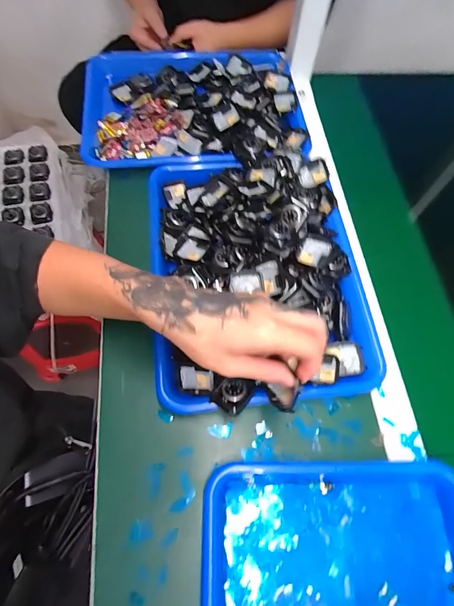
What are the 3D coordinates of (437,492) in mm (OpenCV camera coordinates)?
(210, 189, 349)

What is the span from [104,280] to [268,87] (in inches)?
17.61

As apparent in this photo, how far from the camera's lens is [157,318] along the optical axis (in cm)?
28.5

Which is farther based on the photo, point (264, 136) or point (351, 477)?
point (264, 136)

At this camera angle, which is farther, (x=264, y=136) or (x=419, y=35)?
(x=419, y=35)

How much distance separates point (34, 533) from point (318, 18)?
2.791 ft

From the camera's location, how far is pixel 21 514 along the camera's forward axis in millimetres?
404

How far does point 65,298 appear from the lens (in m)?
0.352

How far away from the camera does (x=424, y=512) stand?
1.127 feet

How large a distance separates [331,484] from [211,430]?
130 mm

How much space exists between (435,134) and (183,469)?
83.7 cm

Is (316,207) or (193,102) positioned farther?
(193,102)

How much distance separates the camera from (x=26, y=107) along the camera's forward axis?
1198 millimetres

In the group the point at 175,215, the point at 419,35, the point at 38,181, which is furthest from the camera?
the point at 419,35

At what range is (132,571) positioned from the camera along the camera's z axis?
1.039 ft

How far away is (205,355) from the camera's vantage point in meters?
0.280

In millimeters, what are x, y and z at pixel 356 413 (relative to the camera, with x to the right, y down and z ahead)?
(143, 122, 384)

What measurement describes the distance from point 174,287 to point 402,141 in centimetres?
73.6

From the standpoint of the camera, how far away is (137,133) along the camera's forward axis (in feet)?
1.662

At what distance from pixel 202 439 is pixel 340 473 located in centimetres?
14.0

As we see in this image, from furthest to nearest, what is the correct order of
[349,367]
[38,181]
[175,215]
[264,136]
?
1. [38,181]
2. [264,136]
3. [175,215]
4. [349,367]

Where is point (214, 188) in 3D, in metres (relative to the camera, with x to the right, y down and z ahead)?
(-0.016, -0.150, 0.459)

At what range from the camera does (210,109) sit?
0.529 m
